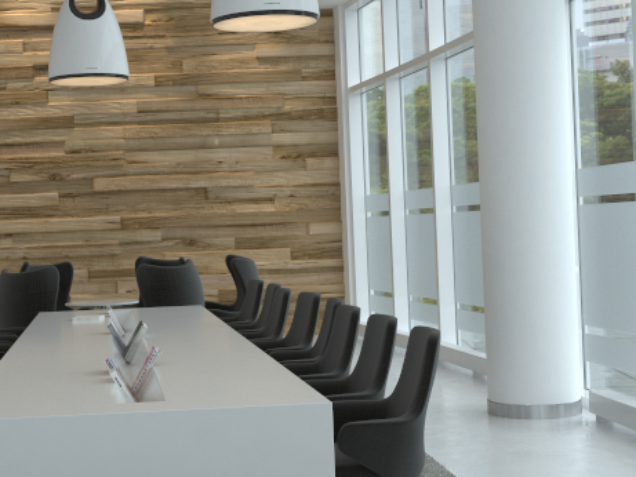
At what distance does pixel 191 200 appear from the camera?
16.0 m

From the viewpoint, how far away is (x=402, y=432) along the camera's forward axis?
5.16 m

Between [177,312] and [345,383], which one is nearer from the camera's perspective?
[345,383]

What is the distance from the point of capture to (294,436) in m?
4.87

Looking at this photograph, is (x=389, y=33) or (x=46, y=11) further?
(x=46, y=11)

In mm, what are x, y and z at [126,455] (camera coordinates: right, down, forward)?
(-751, 853, 4753)

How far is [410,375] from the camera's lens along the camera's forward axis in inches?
218

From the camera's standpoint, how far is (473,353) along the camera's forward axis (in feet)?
37.5

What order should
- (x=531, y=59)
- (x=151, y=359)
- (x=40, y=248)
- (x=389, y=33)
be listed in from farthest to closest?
(x=40, y=248) → (x=389, y=33) → (x=531, y=59) → (x=151, y=359)

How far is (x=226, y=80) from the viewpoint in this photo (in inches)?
631

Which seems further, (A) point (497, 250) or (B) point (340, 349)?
(A) point (497, 250)

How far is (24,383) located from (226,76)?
419 inches

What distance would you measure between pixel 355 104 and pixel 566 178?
23.6 feet

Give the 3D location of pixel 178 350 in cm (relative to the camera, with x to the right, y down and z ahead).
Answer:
(-82, 66, 713)

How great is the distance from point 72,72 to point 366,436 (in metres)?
8.34

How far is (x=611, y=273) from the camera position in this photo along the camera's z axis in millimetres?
9262

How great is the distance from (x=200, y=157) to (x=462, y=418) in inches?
308

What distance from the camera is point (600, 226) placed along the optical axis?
30.9 ft

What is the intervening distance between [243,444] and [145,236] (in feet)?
37.0

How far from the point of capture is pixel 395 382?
1115 centimetres

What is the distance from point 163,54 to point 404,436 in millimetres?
11515

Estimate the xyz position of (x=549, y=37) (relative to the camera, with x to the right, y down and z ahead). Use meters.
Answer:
(1.64, -1.43, 8.95)

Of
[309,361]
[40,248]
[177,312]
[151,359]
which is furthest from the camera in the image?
[40,248]
